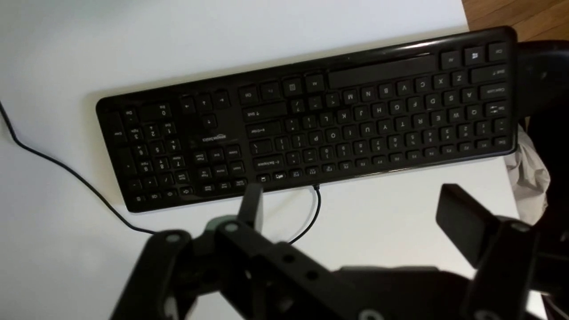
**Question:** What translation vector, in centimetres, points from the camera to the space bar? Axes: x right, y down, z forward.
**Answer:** (10.6, -9.4, 33.7)

